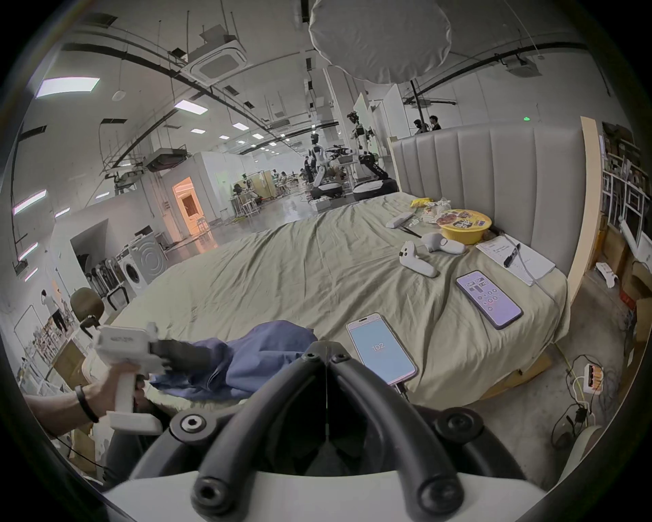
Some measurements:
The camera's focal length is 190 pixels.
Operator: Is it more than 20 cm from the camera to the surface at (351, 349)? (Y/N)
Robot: Y
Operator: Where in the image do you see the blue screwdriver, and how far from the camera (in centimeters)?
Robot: not visible
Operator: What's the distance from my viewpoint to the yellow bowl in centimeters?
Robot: 48.6 cm
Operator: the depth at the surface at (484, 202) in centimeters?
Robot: 49.1 cm
